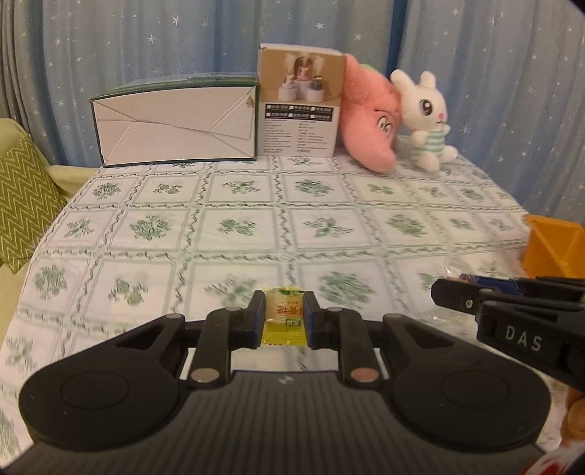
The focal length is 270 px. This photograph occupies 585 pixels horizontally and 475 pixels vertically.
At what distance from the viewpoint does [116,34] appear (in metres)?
0.569

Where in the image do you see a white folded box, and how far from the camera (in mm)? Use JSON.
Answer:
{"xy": [174, 123], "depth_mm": 380}

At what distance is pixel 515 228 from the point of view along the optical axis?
1.145 feet

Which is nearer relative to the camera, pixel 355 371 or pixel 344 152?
pixel 355 371

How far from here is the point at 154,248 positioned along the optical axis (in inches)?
10.50

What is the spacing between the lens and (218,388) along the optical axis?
5.5 cm

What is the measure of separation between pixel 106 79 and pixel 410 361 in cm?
105.0

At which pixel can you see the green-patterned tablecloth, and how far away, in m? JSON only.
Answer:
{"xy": [292, 227], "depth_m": 0.310}

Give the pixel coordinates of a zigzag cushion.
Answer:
(22, 197)

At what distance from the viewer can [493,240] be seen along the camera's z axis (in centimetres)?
31.8

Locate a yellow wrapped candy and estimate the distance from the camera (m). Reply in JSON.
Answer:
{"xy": [282, 315], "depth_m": 0.133}

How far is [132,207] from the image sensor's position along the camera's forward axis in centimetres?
31.6

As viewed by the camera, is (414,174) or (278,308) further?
(414,174)

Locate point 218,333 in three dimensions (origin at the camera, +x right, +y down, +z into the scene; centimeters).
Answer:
(-2.1, 3.3, 8.1)

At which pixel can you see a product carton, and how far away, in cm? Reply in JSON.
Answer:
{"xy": [300, 106], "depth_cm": 40.9}

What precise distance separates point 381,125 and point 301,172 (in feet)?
0.590

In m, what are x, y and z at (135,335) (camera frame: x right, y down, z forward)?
(-0.050, 0.035, 0.077)

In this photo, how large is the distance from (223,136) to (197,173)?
0.070 meters

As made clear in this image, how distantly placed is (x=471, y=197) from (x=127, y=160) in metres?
0.607

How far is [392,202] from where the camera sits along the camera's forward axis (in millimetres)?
367

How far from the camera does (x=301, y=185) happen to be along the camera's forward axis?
1.262 feet

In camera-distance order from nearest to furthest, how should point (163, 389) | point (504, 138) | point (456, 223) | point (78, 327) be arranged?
1. point (163, 389)
2. point (78, 327)
3. point (456, 223)
4. point (504, 138)

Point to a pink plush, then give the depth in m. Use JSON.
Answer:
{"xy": [368, 123], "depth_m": 0.429}
